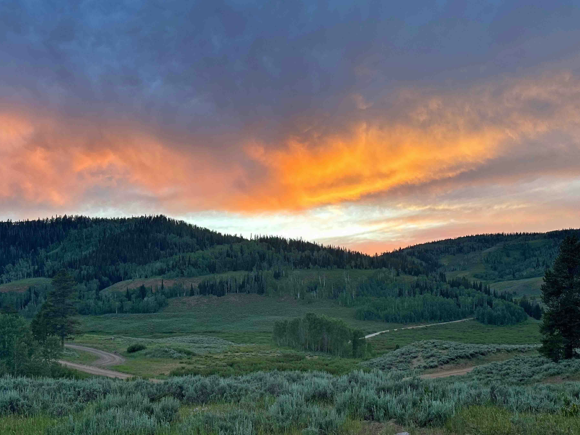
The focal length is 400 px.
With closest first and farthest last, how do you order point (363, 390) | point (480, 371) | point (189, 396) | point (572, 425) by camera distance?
point (572, 425)
point (363, 390)
point (189, 396)
point (480, 371)

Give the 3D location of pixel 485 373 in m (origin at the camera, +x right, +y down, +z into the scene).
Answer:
(17.18, 13.73, 35.05)

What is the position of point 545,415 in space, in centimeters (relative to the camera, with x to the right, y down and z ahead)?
(608, 469, 943)

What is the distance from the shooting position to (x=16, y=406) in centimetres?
1183

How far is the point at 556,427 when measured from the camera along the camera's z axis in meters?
8.06

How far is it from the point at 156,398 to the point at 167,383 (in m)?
1.55

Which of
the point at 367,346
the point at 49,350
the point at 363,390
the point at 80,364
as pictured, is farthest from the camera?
the point at 367,346

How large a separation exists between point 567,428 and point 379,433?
3.80 metres

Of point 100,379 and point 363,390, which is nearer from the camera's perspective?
point 363,390

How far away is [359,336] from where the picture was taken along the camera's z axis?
78061mm

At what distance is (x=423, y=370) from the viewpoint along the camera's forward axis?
45.5 metres

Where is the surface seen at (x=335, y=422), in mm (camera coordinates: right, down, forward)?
(1007, 4463, 8786)

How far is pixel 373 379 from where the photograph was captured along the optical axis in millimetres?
14609

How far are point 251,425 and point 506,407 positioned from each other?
276 inches

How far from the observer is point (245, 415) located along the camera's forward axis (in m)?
9.49

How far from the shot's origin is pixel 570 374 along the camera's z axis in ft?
97.1

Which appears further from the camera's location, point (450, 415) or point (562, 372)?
point (562, 372)

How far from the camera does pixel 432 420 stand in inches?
374

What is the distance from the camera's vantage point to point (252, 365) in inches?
2013

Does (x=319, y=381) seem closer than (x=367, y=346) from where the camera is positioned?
Yes

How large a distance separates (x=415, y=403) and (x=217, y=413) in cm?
532

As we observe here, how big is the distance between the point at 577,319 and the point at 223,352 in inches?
2160

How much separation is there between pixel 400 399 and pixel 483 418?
2191mm
